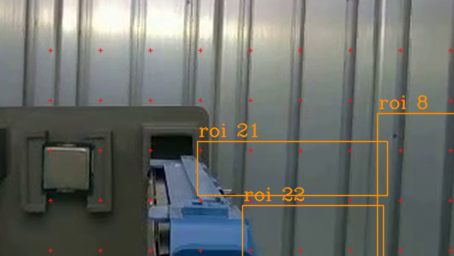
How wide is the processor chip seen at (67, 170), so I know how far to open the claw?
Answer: 3.3 centimetres.
